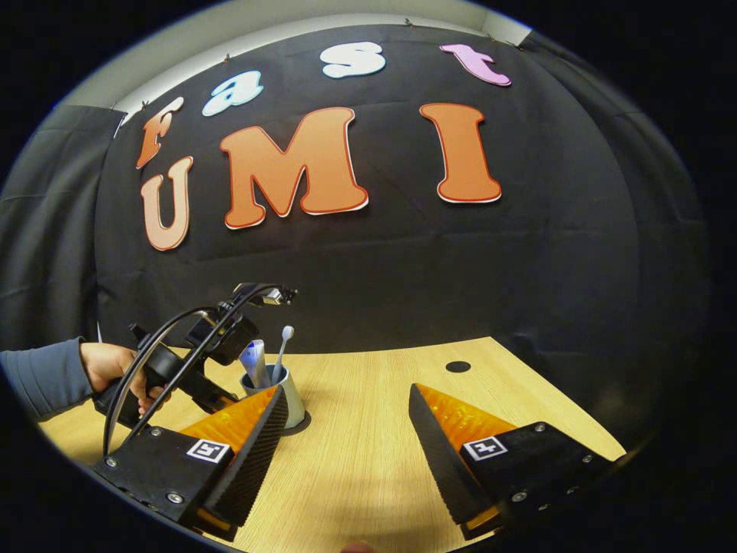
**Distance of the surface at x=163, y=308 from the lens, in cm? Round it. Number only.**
62

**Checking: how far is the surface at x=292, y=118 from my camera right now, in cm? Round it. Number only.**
47

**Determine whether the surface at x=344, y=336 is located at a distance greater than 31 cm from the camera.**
Yes.

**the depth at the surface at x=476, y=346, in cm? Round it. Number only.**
53

